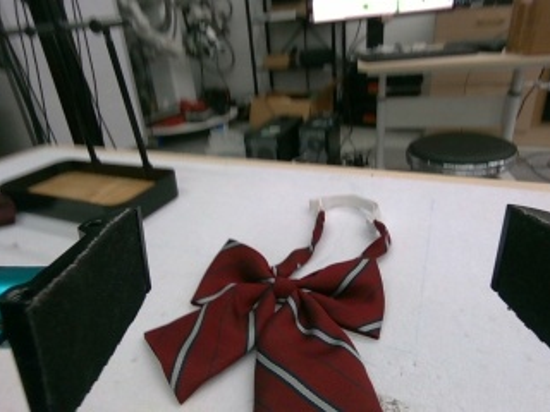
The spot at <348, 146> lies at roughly 2.39 meters from the camera.
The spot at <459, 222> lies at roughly 0.33 meters from the camera.
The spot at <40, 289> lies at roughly 0.06 meters from the camera.
